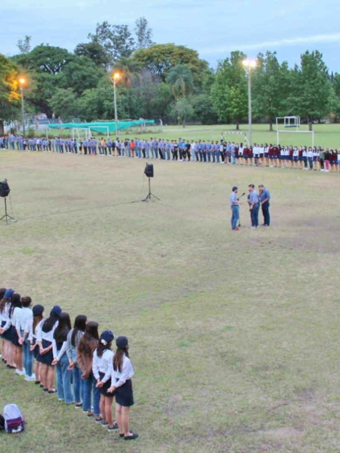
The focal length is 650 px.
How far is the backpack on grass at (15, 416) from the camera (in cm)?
838.3
